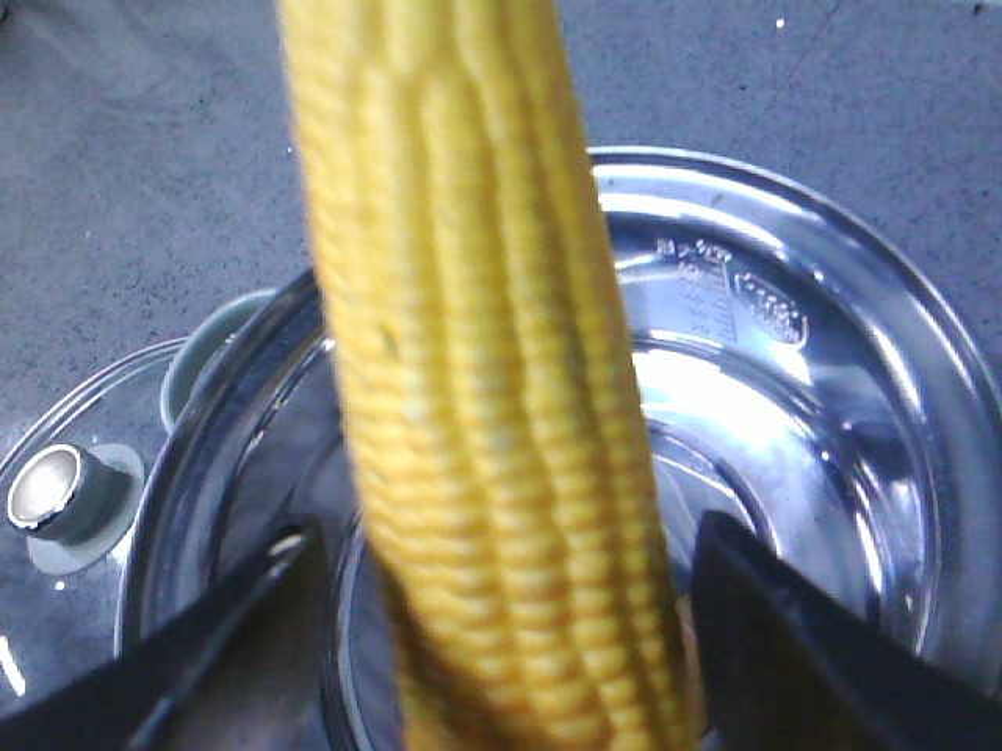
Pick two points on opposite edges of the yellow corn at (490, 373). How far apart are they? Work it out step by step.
True size ≈ 4.1 cm
Edges: (342, 401), (629, 347)
Size in pixels = √((629 − 342)² + (401 − 347)²) = 292 px
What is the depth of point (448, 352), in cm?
9.6
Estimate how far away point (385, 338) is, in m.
0.098
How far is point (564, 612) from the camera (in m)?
0.105
